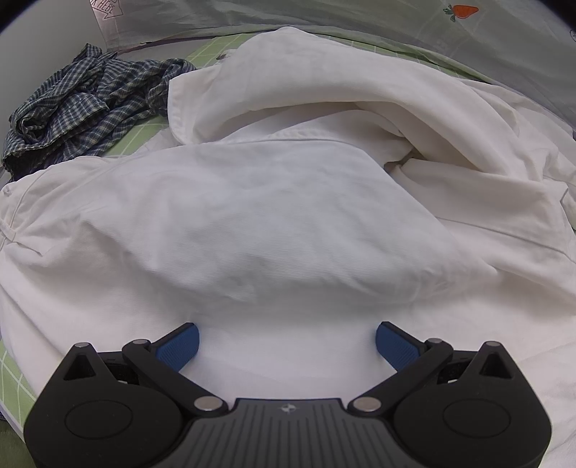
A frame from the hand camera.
Weighing the point at (183, 44) against the point at (290, 158) for camera distance, the nearer is the point at (290, 158).
The camera sees the point at (350, 390) at a depth of 5.0 inches.
The point at (165, 79) sits 7.6 inches from the camera.
Relative to the camera, the point at (420, 221) sits at a depth of 5.1 inches.
